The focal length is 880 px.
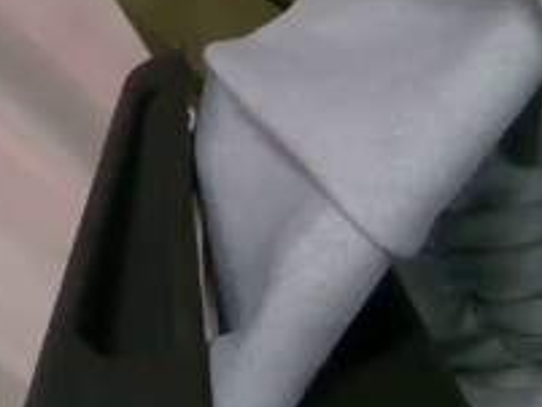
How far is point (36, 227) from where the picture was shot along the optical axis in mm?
1275

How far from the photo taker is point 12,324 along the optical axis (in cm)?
134.2

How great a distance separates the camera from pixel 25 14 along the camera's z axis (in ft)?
3.659

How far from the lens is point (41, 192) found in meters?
1.250
